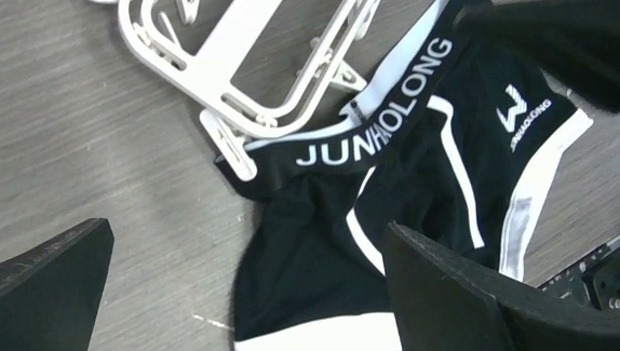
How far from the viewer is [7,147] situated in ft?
0.87

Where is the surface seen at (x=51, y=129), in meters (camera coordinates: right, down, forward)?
(-0.163, -0.029, 0.275)

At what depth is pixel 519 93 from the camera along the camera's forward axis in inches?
16.88

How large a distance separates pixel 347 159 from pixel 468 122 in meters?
0.15

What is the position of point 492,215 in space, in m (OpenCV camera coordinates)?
(0.150, 0.033, 0.411)

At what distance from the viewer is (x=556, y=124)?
437 mm

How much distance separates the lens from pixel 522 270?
0.41 meters

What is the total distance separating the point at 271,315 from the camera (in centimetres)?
32.9

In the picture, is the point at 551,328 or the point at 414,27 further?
the point at 414,27

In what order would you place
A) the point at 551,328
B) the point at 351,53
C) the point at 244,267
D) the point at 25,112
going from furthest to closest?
the point at 351,53, the point at 244,267, the point at 25,112, the point at 551,328

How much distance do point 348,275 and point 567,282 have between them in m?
0.23

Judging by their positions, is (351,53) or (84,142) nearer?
(84,142)

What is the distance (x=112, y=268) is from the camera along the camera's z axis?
29.0 centimetres

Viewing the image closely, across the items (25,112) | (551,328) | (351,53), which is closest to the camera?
(551,328)

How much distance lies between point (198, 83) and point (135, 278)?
134mm

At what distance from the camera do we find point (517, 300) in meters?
0.09

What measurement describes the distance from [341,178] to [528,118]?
213 millimetres

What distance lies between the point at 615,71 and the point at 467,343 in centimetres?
17.1

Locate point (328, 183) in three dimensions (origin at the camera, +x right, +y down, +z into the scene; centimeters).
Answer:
(1.1, 0.5, 31.3)

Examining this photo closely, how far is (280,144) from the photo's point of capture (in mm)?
295

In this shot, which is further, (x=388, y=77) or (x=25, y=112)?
(x=388, y=77)

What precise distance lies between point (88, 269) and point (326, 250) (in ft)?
0.79

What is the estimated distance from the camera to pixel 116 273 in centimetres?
29.1
